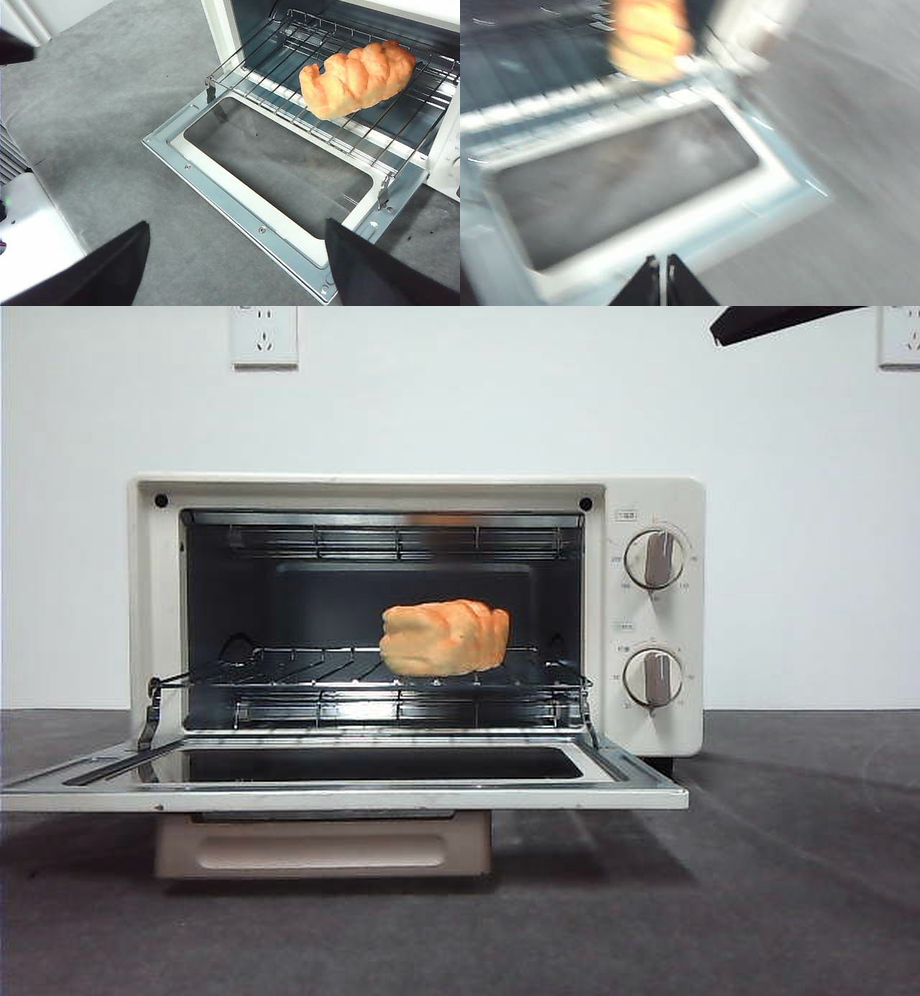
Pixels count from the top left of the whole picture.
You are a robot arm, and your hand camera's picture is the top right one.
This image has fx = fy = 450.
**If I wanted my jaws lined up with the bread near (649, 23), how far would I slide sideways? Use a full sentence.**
To line the gripper up with the bread near (649, 23), it needs to move 12 mm to the left.

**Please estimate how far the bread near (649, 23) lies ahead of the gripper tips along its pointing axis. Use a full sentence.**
The gripper's remaining advance to be level with the bread near (649, 23) is 253 mm.

